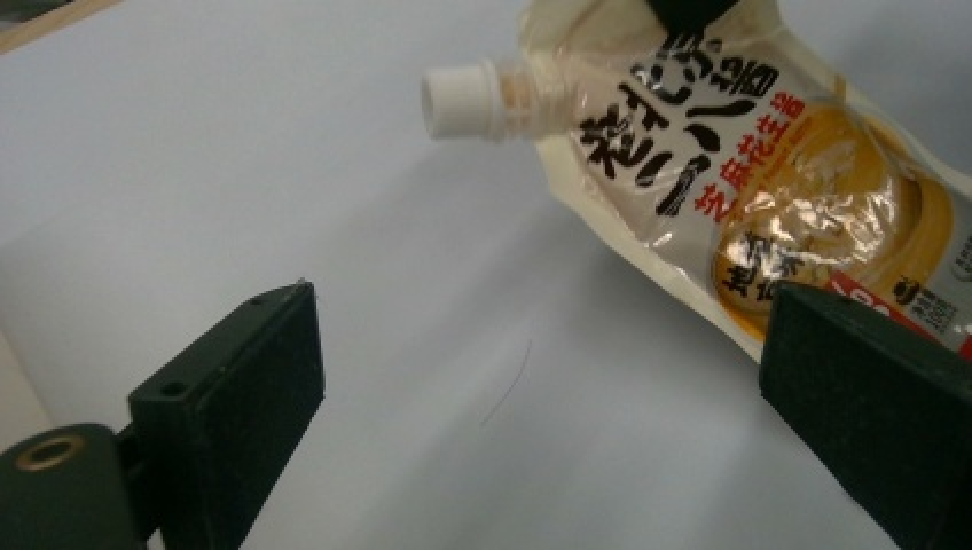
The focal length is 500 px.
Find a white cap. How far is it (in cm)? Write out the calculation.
Location: (464, 108)
Opposite edges: (426, 111), (500, 98)
Span in the image = √((500 - 426)² + (111 - 98)²) = 75 px
True span ≈ 1.9 cm
Distance = focal length · true span / span in the image = 500 · 1.9 / 75 = 12.7 cm
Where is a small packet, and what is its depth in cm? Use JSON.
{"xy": [734, 168], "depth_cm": 13.1}
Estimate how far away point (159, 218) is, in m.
0.202
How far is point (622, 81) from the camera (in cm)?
13.5
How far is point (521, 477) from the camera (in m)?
0.136
